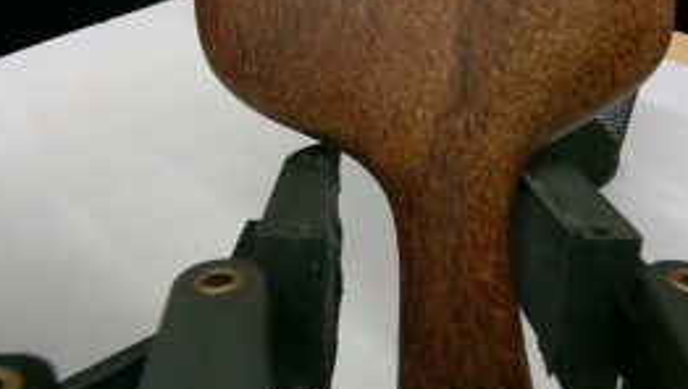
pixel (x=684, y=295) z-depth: 6 centimeters.
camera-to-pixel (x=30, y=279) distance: 27 centimeters.
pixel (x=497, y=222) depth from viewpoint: 9 centimeters.
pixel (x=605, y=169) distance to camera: 29 centimeters.
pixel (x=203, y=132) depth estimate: 36 centimeters.
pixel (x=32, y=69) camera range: 42 centimeters.
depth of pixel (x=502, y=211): 9 centimeters.
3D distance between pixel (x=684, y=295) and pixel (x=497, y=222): 3 centimeters.
